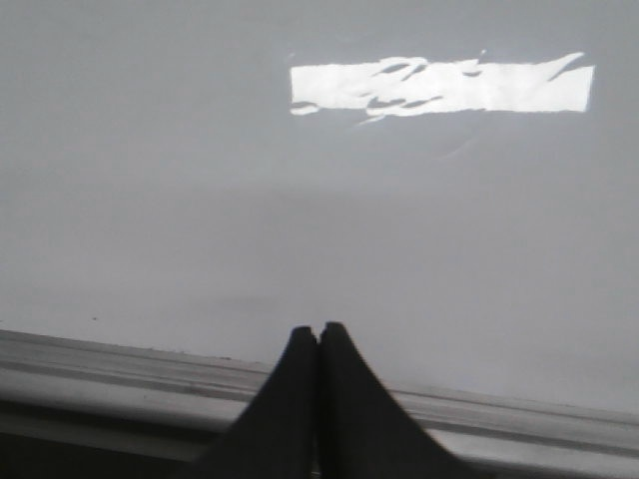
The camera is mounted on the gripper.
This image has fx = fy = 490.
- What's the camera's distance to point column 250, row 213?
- About 6.9 inches from the camera.
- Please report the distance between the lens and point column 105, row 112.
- It's roughly 6.9 inches from the lens.
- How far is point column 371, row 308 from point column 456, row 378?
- roughly 1.4 inches
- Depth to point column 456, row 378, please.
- The camera is 6.4 inches from point column 456, row 378.
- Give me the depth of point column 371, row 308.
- Its depth is about 6.7 inches.
